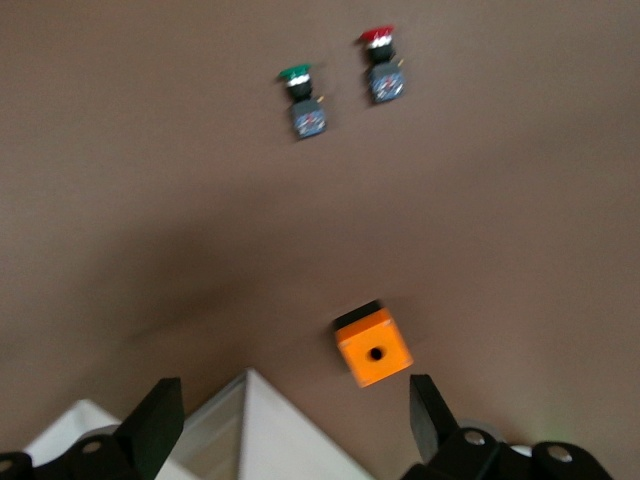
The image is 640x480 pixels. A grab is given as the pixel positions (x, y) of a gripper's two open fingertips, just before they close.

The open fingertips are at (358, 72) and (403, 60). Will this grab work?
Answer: Yes

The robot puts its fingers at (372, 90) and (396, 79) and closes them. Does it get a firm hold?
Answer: No

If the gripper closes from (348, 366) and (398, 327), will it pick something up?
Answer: Yes

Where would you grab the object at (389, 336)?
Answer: [[341, 356], [400, 327]]

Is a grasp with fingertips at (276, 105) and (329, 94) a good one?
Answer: Yes

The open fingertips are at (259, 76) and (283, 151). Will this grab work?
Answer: No

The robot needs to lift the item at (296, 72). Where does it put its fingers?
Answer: [[284, 66], [322, 135]]

